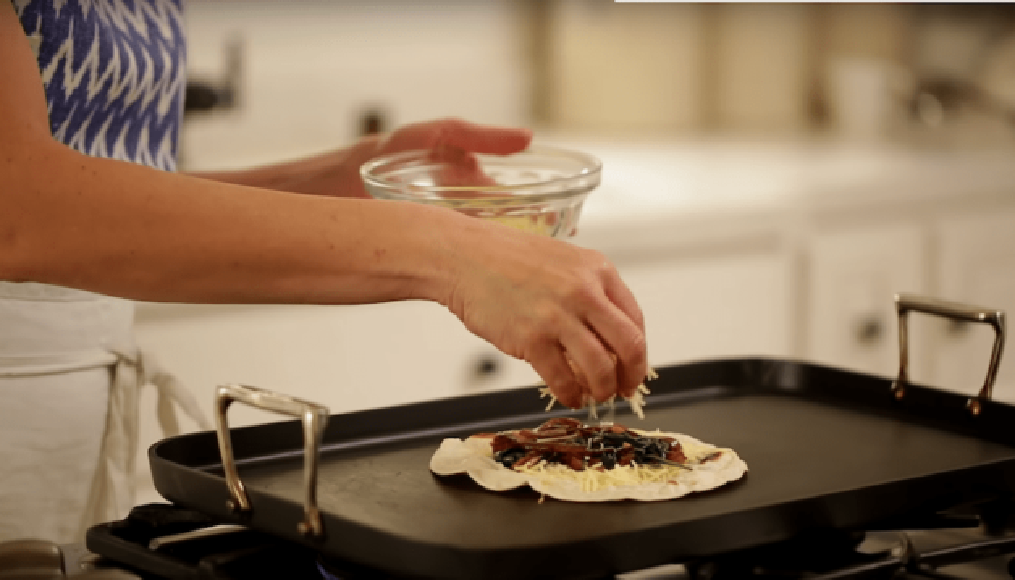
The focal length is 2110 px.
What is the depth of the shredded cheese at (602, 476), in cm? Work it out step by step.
Edge pixels: (515, 468), (688, 470)
True span ≈ 10.2 cm
Apparent span = sqrt((688 - 515)^2 + (470 - 468)^2) = 173 px
Depth = focal length * true span / apparent span = 2110 * 10.2 / 173 = 124.4 cm
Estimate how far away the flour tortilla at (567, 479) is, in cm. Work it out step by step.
Edge pixels: (429, 465), (748, 465)
True span ≈ 18.7 cm
Apparent span = 748 - 429 = 319 px
Depth = focal length * true span / apparent span = 2110 * 18.7 / 319 = 123.7 cm
